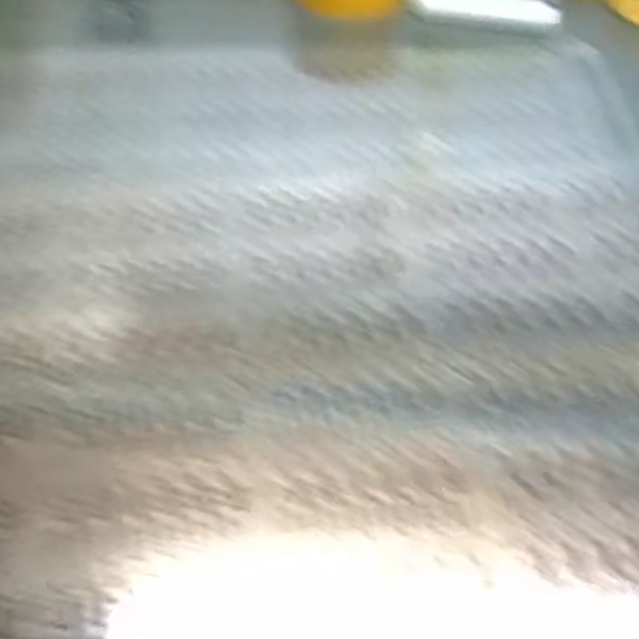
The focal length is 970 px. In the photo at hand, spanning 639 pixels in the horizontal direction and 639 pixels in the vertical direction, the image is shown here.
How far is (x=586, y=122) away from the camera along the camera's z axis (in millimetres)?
583

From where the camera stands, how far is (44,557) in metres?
0.375

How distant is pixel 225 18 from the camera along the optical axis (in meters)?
0.722

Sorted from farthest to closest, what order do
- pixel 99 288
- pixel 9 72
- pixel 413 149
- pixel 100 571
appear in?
pixel 9 72
pixel 413 149
pixel 99 288
pixel 100 571

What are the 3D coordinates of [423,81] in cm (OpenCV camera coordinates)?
(6.8, -15.6, 63.3)

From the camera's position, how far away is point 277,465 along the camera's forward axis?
40.7 cm

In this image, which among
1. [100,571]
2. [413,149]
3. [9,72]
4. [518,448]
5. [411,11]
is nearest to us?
[100,571]

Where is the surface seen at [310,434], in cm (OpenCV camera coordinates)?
(-0.4, 4.8, 41.9)

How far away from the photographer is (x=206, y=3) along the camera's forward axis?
0.720 metres

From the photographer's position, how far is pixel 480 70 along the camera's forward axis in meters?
0.646

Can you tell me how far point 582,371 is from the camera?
0.453 metres

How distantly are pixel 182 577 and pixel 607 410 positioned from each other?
0.197 metres

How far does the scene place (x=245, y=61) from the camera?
2.408ft

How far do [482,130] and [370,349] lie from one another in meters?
0.194

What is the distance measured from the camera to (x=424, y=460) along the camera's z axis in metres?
0.412

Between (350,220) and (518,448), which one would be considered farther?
(350,220)

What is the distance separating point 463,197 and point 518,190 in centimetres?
3.2

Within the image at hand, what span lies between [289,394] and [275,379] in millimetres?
11

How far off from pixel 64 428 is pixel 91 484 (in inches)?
1.22

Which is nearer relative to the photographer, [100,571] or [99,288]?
[100,571]

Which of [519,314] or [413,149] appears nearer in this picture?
[519,314]

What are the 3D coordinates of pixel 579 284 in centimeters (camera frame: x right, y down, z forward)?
(13.0, -1.8, 49.2)

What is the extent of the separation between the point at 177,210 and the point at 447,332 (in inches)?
6.32
